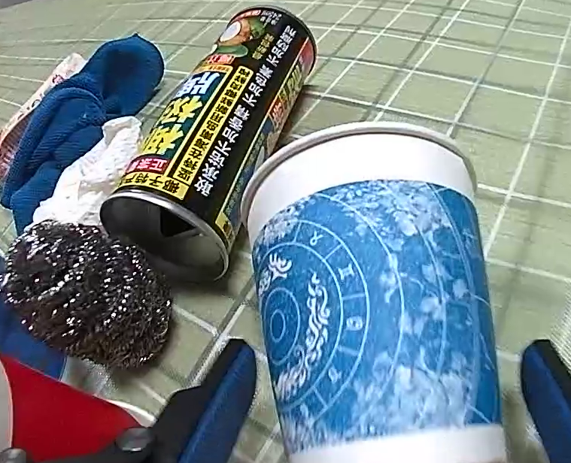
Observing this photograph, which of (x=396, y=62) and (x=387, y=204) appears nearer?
(x=387, y=204)

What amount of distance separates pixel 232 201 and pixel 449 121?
10.9 cm

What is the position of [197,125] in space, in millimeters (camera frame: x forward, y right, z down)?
(170, -34, -39)

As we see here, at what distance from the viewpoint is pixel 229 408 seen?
0.313 feet

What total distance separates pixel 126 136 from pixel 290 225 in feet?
0.401

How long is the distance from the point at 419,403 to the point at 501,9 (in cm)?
27.3

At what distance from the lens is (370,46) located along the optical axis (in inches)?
10.16

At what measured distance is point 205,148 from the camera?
0.166m

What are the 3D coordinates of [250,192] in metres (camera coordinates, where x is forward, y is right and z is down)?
(0.137, -0.010, -0.011)

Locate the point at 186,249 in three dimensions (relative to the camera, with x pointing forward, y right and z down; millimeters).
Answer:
(172, -37, 7)

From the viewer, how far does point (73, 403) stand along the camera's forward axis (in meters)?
0.110

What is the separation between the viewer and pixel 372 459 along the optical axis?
0.268 feet

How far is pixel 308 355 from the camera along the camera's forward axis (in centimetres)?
9.8

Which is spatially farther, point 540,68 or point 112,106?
point 112,106

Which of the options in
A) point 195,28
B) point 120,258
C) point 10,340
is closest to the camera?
point 120,258

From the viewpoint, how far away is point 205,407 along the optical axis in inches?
3.50

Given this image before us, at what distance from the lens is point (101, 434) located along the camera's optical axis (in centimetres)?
11.3

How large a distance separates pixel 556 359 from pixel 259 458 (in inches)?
3.76

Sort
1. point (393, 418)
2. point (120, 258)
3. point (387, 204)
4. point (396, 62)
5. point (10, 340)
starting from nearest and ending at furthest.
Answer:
point (393, 418), point (387, 204), point (120, 258), point (10, 340), point (396, 62)

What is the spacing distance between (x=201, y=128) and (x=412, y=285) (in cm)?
10.7

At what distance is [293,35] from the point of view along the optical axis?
0.699ft

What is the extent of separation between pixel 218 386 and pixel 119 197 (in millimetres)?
85

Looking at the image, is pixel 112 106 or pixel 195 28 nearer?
pixel 112 106
